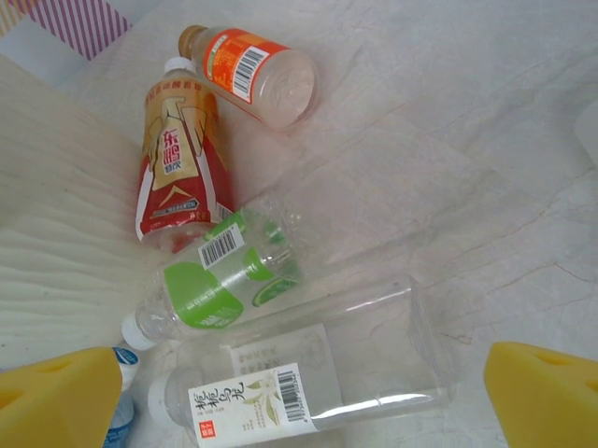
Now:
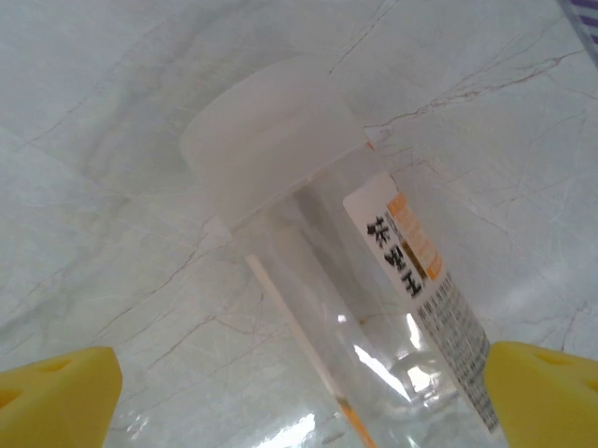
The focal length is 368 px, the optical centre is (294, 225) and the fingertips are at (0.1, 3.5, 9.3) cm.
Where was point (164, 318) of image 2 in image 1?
[509, 257]
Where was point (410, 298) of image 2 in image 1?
out of view
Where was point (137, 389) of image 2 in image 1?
[474, 308]
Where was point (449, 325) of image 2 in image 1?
out of view
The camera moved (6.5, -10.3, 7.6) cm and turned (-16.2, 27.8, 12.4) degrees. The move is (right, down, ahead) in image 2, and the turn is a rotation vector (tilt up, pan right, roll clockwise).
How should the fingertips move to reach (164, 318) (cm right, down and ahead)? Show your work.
Same point in image 1: (509, 257)
Lens distortion: small
Corrected for the turn = (509, 257) rotated by (16.2, -27.8, -12.4) degrees = (304, 130)
Disparity in y = 130 − 318 = -188 px
Pixels from centre = 130 − 225 = -95 px
Depth = (focal length × move down − pixels from centre × move ahead) ÷ disparity = (368 × (-10.3) − (-95) × 7.6) ÷ (-188) = (-3790.4 − (-722)) ÷ (-188) = -3068.4 ÷ (-188) = 16.3 cm
Right of the camera = (x − centre x) × depth ÷ focal length = (164 − 294) × 16.3 ÷ 368 = -5.8 cm
Down from the camera = (y − centre y) × depth ÷ focal length = (318 − 225) × 16.3 ÷ 368 = 4.1 cm
Offset = (right, down, depth) − fingertips = (-5.8, 4.1, 16.3) − (0.1, 3.5, 9.3) = (-5.9, 0.6, 7.0) cm
Is that point where the fingertips would close? no
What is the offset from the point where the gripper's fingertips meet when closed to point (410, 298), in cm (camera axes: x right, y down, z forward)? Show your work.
Same point in image 1: out of view, so can't triangulate
Estimated depth ≈ 10.5 cm
Right of the camera = (x − centre x) × depth ÷ focal length = (410 − 294) × 10.5 ÷ 368 = 3.3 cm
Down from the camera = (y − centre y) × depth ÷ focal length = (298 − 225) × 10.5 ÷ 368 = 2.1 cm
Offset = (right, down, depth) − fingertips = (3.3, 2.1, 10.5) − (0.1, 3.5, 9.3) = (3.2, -1.4, 1.2) cm
Is that point where the fingertips would close? no
